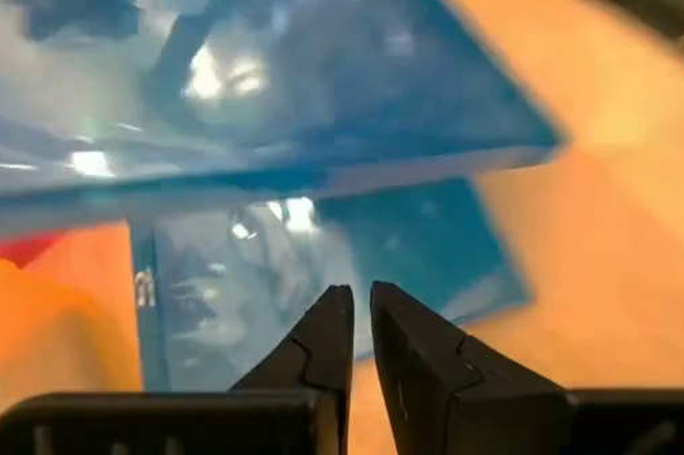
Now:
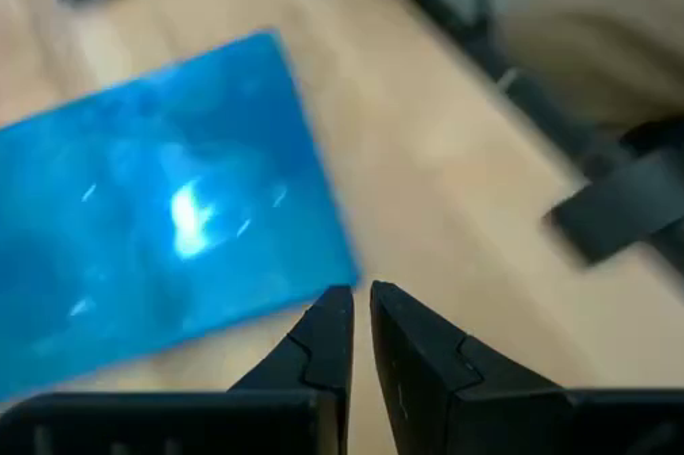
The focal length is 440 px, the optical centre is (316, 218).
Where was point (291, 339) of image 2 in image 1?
on the gripper
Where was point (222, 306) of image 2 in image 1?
hidden
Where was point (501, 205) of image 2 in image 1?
out of view
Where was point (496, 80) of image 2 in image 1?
[681, 44]
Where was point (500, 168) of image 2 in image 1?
out of view
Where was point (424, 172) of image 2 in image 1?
[595, 170]
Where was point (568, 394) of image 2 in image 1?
on the gripper
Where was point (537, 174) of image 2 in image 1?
out of view
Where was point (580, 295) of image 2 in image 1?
out of view
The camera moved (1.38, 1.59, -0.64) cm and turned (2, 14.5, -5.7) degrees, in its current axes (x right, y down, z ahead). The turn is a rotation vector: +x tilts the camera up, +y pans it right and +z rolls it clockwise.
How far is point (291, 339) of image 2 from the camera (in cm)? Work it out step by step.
Same point in image 1: it moves with the camera, so can't triangulate
Depth by eye ≈ 7.4 cm
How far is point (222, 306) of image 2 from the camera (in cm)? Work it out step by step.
Same point in image 1: hidden, so can't triangulate
Depth by eye ≈ 16.8 cm
